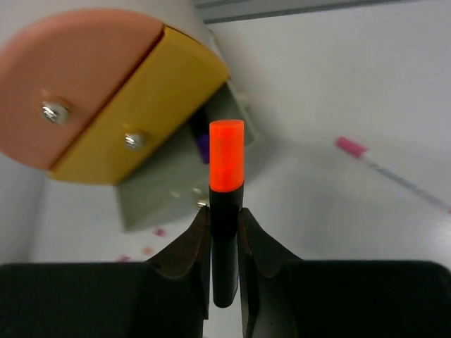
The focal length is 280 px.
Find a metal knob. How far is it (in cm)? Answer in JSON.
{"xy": [55, 113], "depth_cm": 22.8}
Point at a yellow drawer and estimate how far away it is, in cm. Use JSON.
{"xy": [182, 73], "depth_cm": 24.5}
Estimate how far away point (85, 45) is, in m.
0.202
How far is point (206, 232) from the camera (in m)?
0.107
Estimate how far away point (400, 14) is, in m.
0.273
